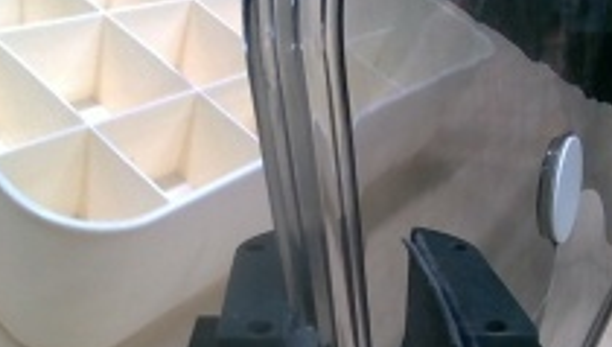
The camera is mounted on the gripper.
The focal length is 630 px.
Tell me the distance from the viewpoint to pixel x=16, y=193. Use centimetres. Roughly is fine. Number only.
16
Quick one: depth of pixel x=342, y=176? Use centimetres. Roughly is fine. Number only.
8
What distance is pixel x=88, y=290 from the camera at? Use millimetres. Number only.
184
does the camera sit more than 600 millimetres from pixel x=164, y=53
No.
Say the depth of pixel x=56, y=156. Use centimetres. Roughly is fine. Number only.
23
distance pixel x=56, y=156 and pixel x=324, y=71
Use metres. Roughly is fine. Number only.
0.18
